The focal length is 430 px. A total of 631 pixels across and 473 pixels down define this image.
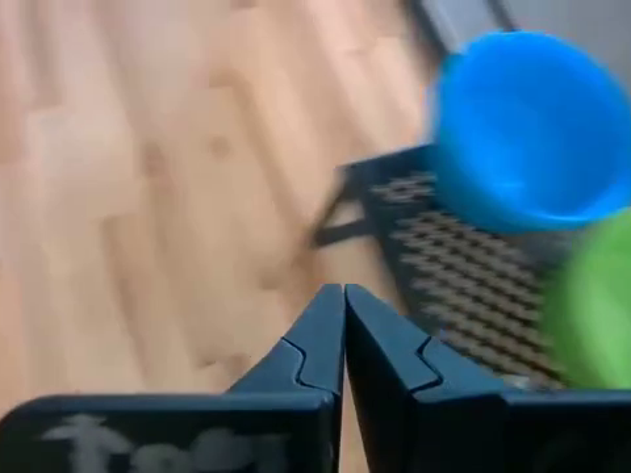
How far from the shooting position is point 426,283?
25.6 cm

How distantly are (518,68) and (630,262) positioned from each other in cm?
14.3

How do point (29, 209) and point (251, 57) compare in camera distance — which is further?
point (251, 57)

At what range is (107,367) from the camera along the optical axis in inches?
13.71

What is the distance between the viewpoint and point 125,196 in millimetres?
395

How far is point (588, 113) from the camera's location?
0.26m

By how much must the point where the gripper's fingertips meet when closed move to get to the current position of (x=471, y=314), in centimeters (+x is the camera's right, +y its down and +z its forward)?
(8.3, 2.9, 14.6)

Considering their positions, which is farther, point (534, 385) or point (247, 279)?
point (247, 279)

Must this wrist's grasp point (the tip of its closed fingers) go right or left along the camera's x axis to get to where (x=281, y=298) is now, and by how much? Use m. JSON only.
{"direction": "left", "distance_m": 0.040}

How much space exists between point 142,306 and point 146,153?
149mm

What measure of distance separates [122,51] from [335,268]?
0.32 meters

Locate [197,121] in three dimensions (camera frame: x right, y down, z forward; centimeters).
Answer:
(-11.9, -11.6, 43.2)

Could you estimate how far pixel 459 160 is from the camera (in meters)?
0.23

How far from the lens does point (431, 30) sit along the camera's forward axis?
0.51 m

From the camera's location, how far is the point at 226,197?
412 mm

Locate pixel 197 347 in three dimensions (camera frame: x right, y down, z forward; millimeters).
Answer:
(-100, 95, 365)

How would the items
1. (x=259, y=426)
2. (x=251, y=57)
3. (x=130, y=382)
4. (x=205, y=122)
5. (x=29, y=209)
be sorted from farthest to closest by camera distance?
(x=251, y=57) → (x=205, y=122) → (x=29, y=209) → (x=130, y=382) → (x=259, y=426)

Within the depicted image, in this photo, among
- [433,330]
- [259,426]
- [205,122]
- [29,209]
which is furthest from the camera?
[205,122]

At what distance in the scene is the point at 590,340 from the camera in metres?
0.21

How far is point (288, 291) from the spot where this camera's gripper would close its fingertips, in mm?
289

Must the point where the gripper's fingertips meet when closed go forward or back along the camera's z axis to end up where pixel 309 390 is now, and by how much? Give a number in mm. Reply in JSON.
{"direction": "back", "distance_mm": 51}

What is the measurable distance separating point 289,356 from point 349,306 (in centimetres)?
2.6

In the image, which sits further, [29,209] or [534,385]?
[29,209]

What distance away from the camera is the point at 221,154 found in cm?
42.6

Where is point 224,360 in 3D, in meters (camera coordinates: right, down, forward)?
(-0.078, 0.106, 0.366)

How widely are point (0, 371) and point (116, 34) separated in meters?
0.34

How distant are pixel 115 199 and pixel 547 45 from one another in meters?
0.36
